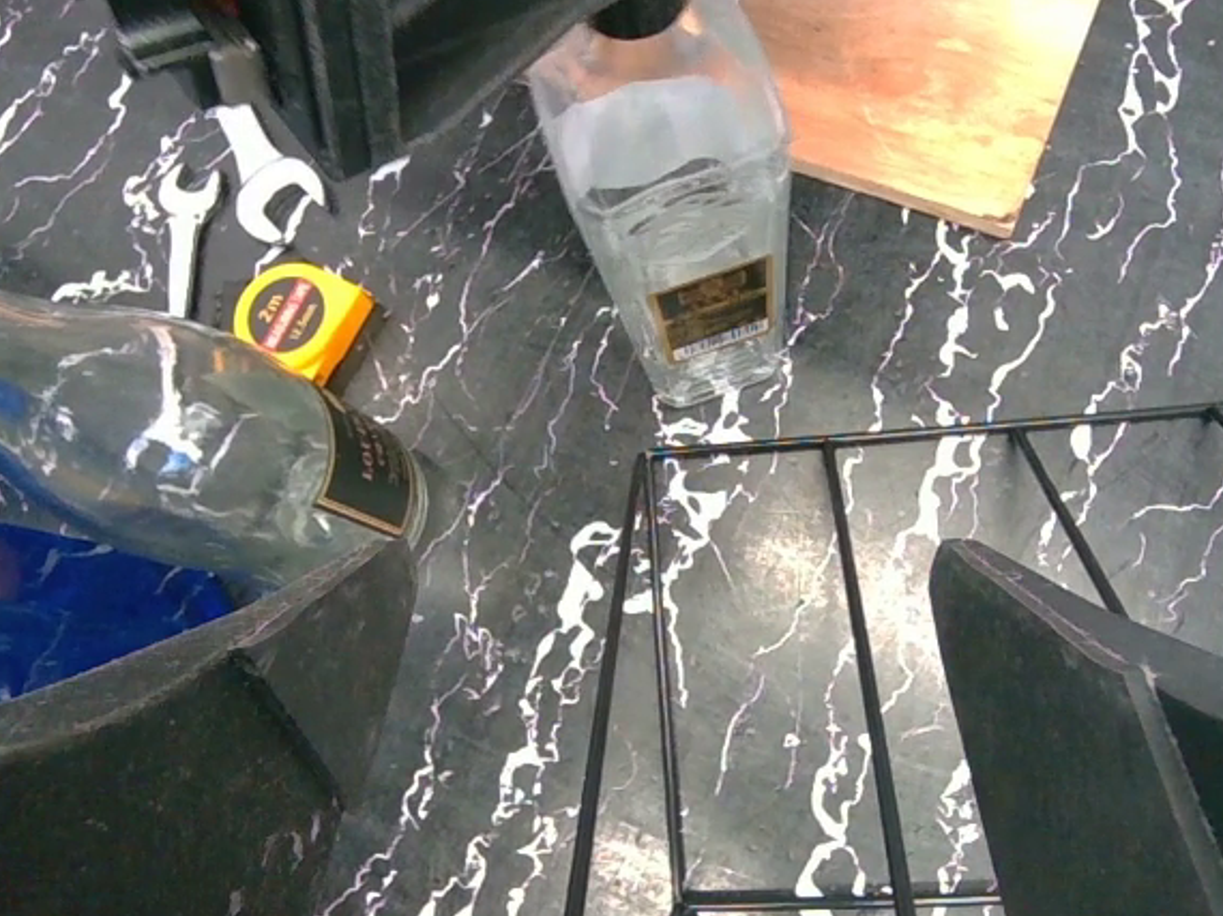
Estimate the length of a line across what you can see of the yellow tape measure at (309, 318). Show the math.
Actual size ~ 6.0 cm
Opposite edges: (250, 283), (351, 344)
Size in the image = sqrt((351 - 250)**2 + (344 - 283)**2) = 118 px
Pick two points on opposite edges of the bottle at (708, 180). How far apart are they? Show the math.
Actual size ~ 6.4 cm
Opposite edges: (581, 228), (786, 151)
Size in the image = sqrt((786 - 581)**2 + (228 - 151)**2) = 219 px
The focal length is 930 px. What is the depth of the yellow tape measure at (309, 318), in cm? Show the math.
Distance from the camera = focal length * actual size / size in the image = 930 * 6.0 / 118 = 47.3 cm
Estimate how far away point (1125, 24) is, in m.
0.465
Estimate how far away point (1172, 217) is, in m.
0.436
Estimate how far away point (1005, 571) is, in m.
0.124
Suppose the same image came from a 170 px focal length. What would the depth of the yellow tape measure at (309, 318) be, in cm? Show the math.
Distance from the camera = focal length * actual size / size in the image = 170 * 6.0 / 118 = 8.6 cm
